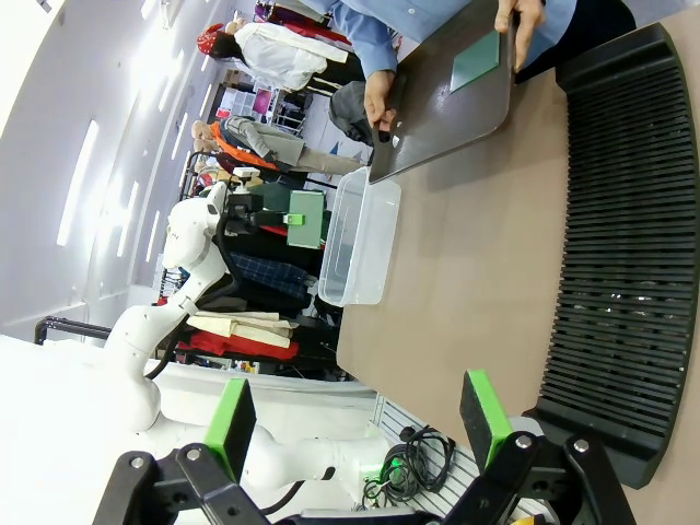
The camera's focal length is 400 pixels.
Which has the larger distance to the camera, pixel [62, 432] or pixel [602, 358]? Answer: Pixel [62, 432].
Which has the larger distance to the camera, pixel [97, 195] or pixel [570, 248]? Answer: Pixel [97, 195].
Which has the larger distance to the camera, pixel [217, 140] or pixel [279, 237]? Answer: Pixel [217, 140].
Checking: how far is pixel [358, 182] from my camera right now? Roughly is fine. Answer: 1.0m.
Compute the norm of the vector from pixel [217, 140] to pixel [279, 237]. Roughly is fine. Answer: 1.9m.
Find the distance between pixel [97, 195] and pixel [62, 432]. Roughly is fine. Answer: 2.9m.
